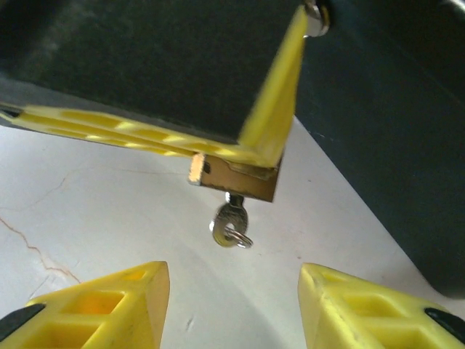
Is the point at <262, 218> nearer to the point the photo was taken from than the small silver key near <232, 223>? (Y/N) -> N
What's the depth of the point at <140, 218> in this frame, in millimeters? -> Roughly 130 millimeters.
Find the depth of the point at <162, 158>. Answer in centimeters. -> Its depth is about 14.1 centimeters.
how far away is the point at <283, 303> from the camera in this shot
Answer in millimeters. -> Depth: 117 millimeters.
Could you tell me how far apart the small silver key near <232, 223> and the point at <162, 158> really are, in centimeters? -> Just about 6.5 centimeters.
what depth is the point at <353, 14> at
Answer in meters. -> It's roughly 0.088 meters from the lens.
